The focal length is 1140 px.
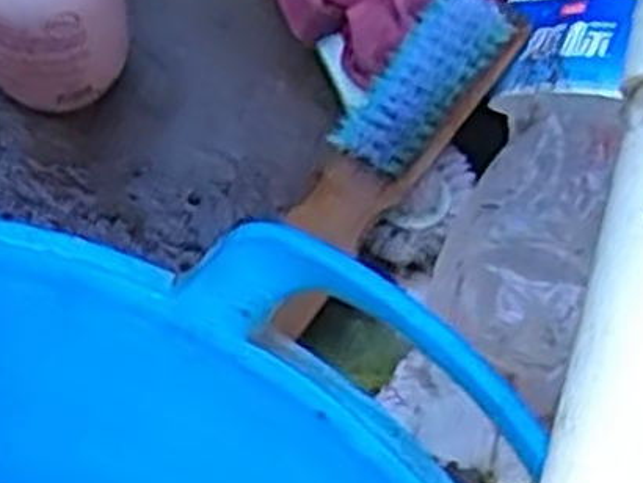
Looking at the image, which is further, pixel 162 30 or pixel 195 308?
pixel 162 30

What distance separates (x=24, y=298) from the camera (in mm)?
325

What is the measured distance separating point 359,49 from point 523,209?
0.103 m

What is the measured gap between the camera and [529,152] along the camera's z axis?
47.4 centimetres

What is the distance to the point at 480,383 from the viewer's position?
25.1 centimetres

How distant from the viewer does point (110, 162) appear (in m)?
0.524

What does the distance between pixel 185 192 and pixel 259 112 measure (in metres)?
0.054

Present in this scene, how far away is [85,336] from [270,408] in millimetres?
61

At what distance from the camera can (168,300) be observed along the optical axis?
0.305m

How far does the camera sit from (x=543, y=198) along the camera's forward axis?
1.523 feet

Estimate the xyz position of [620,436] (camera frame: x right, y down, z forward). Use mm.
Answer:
(43, 28, 170)

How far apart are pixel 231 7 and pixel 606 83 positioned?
0.196 metres

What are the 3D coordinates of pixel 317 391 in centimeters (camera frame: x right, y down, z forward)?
(-0.1, 3.9, 29.8)

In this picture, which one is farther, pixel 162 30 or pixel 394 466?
pixel 162 30

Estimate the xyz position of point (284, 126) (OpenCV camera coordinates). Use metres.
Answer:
(-0.018, -0.055, 0.537)

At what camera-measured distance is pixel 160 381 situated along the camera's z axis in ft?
1.105

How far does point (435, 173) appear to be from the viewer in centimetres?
50.8

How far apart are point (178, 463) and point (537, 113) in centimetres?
22.2

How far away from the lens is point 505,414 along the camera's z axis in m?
0.248

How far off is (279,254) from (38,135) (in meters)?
0.288
